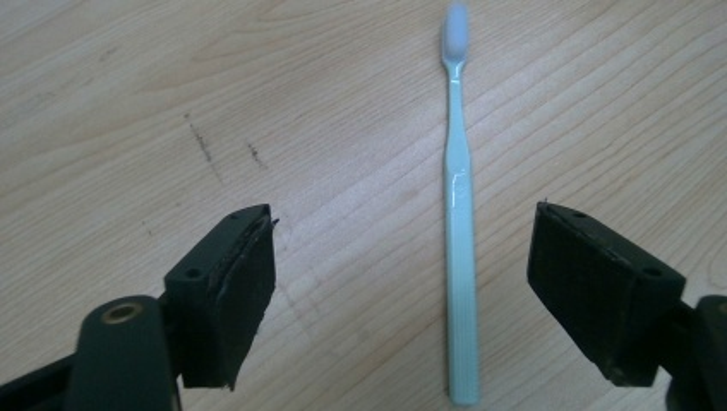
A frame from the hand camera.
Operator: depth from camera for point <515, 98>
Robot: Approximately 186 mm
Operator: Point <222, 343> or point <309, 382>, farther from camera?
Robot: Point <309, 382>
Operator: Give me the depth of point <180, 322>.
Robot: Approximately 68 mm
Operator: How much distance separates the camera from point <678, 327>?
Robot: Approximately 67 mm
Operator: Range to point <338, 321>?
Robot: Approximately 171 mm
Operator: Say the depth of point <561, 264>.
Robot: Approximately 88 mm
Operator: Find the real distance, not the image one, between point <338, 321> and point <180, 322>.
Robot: Approximately 110 mm
